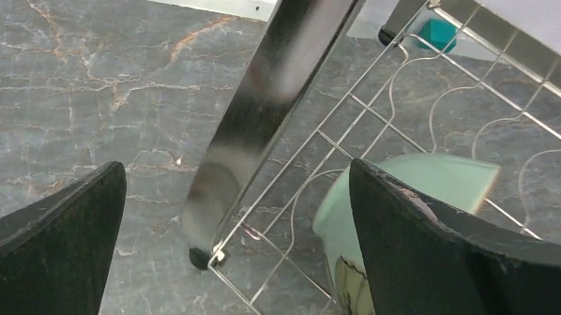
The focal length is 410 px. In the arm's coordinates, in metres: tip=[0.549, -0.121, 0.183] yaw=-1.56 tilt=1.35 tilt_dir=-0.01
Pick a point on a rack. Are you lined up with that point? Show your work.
Rack: pixel (514, 110)
Going straight down, the gripper lands at: (230, 197)
Offset right in the image: about 0.262 m
Offset up in the image: about 0.119 m
Image right, in the arm's axes = (cos(yaw), sin(yaw)) = (cos(-1.56), sin(-1.56)) = (0.011, -1.000)
Image up, in the arm's axes = (-sin(yaw), cos(yaw)) = (1.000, 0.011)
Move = offset right * image right + offset up * image up = 0.262 * (0.011, -1.000) + 0.119 * (1.000, 0.011) = (0.122, -0.261) m
New position = tip + move = (0.549, -0.121) + (0.122, -0.261) = (0.671, -0.382) m
Length of the move = sqrt(0.122^2 + (-0.261)^2) = 0.288 m
Lined up (within 0.02 m)? 0.288 >= 0.02, so no
